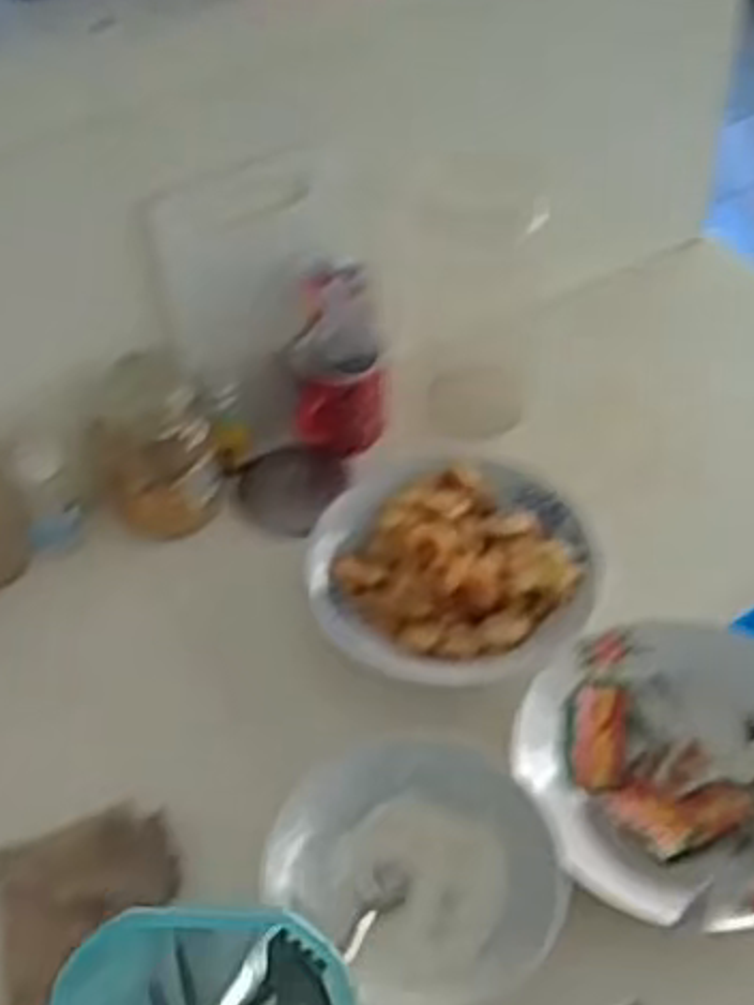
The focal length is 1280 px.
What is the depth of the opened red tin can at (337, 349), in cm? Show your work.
Endpoints: (327, 265), (344, 459)
True size ≈ 14.9 cm
Apparent size = sqrt((344 - 327)^2 + (459 - 265)^2) = 195 px
Depth = focal length * true size / apparent size = 1280 * 14.9 / 195 = 97.8 cm
